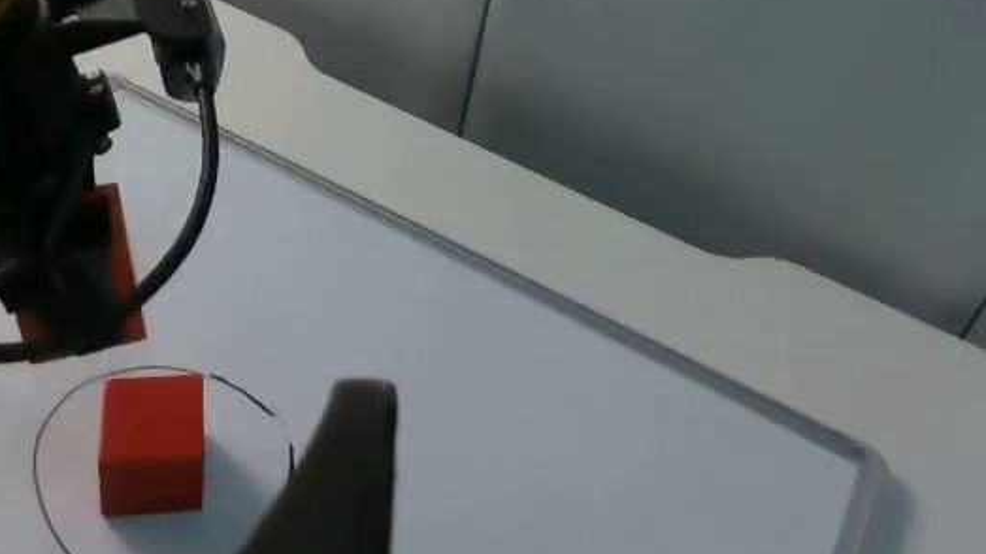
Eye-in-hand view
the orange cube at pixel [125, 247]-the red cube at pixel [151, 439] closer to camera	The orange cube
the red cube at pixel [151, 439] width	5 centimetres
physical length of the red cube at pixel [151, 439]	7 centimetres
